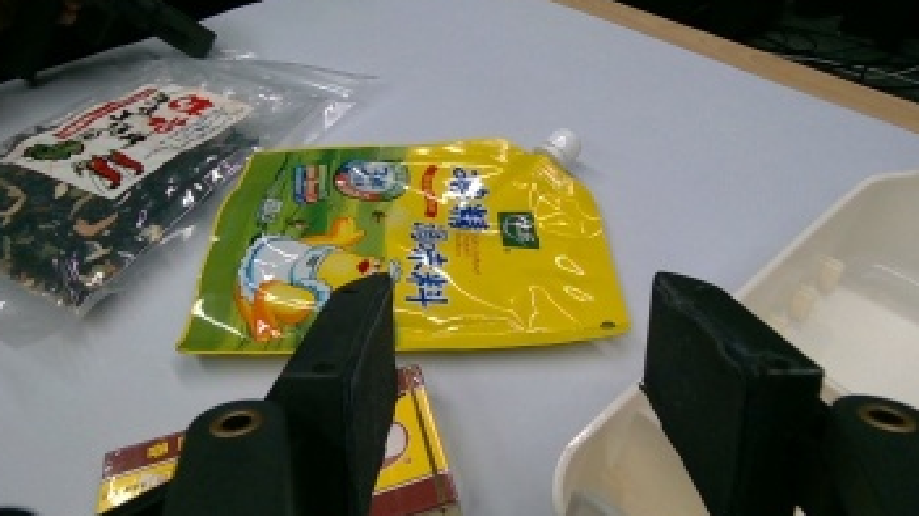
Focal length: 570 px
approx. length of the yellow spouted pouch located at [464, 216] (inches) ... 7.9
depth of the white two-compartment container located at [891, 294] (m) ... 0.259
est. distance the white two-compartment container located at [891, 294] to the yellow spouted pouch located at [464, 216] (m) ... 0.207
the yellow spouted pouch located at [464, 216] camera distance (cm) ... 30.8
